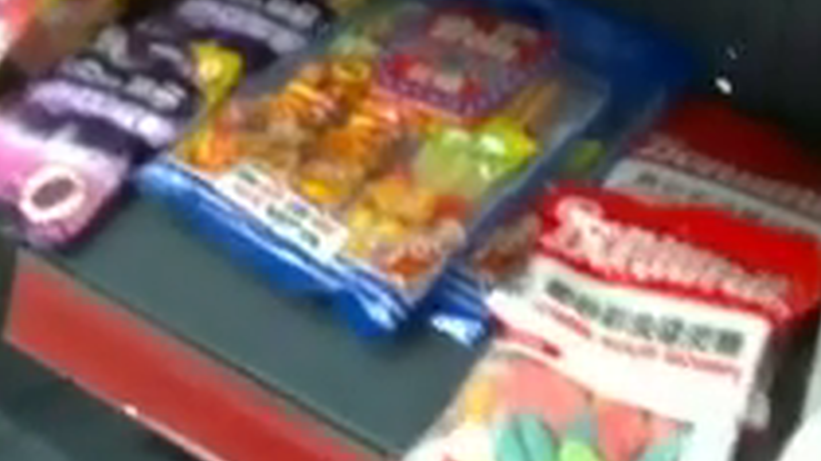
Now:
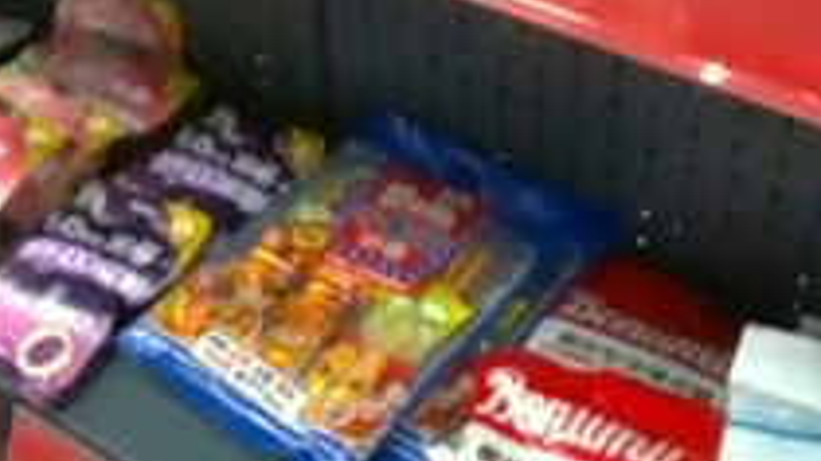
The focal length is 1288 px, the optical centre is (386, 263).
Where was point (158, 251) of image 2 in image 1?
[183, 95]
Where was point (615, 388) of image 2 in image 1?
[705, 220]
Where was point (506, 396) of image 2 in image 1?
[578, 229]
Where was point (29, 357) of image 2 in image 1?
[35, 199]
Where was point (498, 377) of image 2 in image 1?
[568, 208]
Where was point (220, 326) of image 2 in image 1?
[250, 160]
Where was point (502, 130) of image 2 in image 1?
out of view
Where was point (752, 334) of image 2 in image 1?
out of view
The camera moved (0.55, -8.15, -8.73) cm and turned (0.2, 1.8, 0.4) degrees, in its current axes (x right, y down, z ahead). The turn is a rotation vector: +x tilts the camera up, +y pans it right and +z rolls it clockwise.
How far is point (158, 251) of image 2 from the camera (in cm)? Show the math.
In image 1: (183, 95)
Lens distortion: small
With the camera's turn undone = (183, 95) rotated by (-0.2, -1.8, -0.4) degrees = (140, 100)
Disparity in y = 100 - 251 = -151 px
Pixels from centre = 100 - 263 = -163 px
Depth = (focal length * move down - pixels from centre * move ahead) / disparity = (1288 * (-8.15) - (-163) * (-8.73)) / (-151) = (-10497.2 - 1422.99) / (-151) = -11920.19 / (-151) = 78.9 cm
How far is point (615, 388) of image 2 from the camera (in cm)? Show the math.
In image 1: (705, 220)
Lens distortion: small
With the camera's turn undone = (705, 220) rotated by (-0.2, -1.8, -0.4) degrees = (662, 223)
Disparity in y = 223 - 388 = -165 px
Pixels from centre = 223 - 263 = -40 px
Depth = (focal length * move down - pixels from centre * move ahead) / disparity = (1288 * (-8.15) - (-40) * (-8.73)) / (-165) = (-10497.2 - 349.2) / (-165) = -10846.4 / (-165) = 65.7 cm
